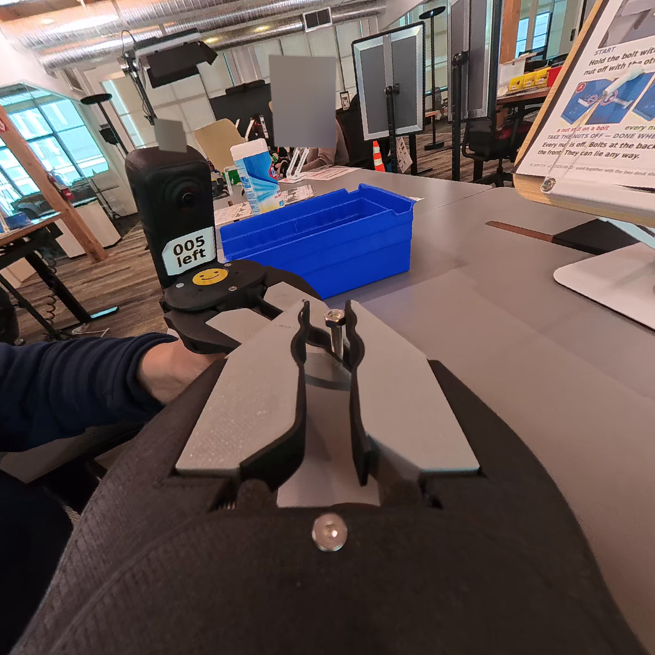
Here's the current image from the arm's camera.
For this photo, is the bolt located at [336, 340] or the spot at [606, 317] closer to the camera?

bolt located at [336, 340]

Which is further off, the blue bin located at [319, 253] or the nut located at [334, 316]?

blue bin

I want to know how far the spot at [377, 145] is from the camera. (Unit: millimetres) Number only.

3228

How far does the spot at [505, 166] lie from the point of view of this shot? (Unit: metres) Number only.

3.177

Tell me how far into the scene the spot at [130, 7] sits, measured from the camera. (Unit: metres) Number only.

4.337

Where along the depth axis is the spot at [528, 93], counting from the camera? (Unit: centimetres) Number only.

231.9

